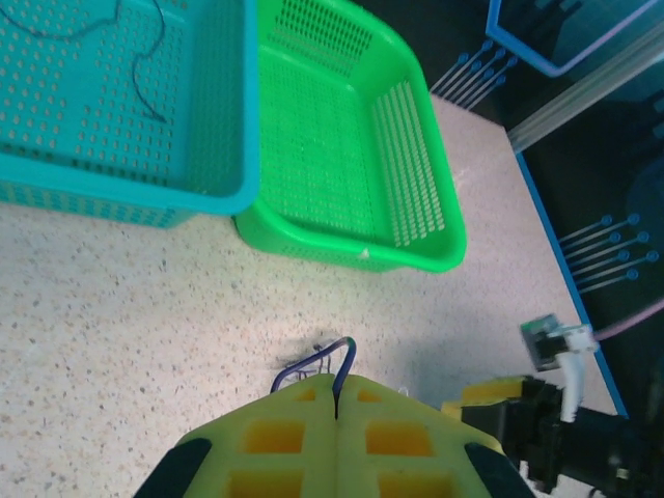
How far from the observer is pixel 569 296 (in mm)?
727

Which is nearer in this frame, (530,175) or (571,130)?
(571,130)

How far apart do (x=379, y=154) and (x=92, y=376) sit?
0.423 metres

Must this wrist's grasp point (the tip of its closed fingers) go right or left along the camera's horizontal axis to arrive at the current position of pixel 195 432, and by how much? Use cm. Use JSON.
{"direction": "left", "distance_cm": 2.4}

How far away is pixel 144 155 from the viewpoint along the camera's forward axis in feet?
1.224

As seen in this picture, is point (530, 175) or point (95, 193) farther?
point (530, 175)

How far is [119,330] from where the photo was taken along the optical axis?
30.5 cm

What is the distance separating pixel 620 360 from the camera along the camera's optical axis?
70.2cm

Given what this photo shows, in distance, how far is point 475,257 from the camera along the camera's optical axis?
0.614 metres

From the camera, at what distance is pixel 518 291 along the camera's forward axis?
64.1 cm

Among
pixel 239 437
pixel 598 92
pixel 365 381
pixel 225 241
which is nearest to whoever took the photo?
pixel 239 437

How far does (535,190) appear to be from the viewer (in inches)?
34.12

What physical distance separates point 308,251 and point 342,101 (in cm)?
30.2

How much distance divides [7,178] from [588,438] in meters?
0.418

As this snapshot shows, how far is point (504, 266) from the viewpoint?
0.650 meters

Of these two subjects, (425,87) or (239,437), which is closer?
(239,437)

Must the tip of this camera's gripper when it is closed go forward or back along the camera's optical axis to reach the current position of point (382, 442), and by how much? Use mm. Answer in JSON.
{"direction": "back", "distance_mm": 22}

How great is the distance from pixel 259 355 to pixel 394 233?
23.1 cm

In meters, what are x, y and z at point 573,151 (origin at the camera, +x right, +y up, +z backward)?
(0.495, 0.198, -0.821)

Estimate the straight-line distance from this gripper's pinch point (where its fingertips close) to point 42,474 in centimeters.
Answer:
26.0

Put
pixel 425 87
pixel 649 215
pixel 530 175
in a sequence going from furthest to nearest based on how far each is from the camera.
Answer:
pixel 530 175 → pixel 649 215 → pixel 425 87

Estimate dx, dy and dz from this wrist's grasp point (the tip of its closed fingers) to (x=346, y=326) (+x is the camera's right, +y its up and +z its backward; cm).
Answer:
(1.3, -4.7, -33.2)

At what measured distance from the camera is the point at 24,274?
286 millimetres

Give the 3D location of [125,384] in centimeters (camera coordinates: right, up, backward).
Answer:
(-15.1, -9.9, -29.2)

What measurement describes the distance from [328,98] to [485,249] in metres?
0.335

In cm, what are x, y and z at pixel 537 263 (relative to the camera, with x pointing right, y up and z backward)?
(36.7, -2.6, -71.5)

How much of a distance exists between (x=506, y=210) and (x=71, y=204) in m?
0.677
